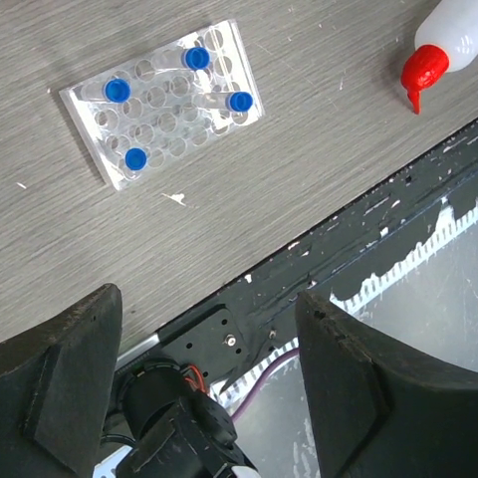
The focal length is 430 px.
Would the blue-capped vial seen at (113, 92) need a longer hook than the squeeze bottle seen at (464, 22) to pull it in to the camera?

No

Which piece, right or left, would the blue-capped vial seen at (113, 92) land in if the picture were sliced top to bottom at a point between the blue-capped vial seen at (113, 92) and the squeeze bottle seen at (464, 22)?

Left

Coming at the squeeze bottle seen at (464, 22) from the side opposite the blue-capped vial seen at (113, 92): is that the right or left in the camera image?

Right

